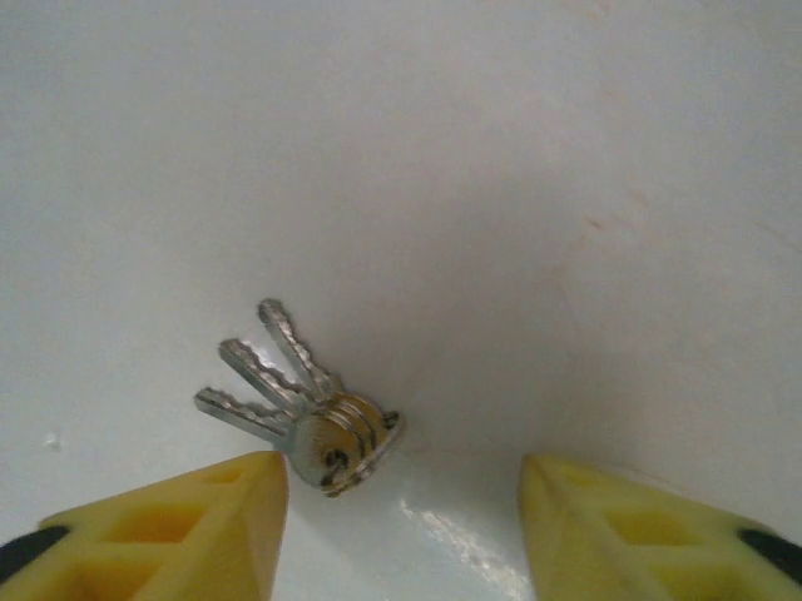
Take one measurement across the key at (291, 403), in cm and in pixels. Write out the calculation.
Physical span ≈ 4.1 cm
Endpoints: (224, 340), (367, 475)
Span in pixels = √((367 - 224)² + (475 - 340)²) = 197 px
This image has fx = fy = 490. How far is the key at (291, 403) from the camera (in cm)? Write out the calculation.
Distance = focal length × physical span / span in pixels = 490 × 4.1 / 197 = 10.2 cm
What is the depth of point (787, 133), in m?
0.081
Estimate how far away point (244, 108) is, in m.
0.097
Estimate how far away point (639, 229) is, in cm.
8.7
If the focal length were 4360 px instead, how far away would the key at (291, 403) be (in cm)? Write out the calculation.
Distance = focal length × physical span / span in pixels = 4360 × 4.1 / 197 = 90.7 cm
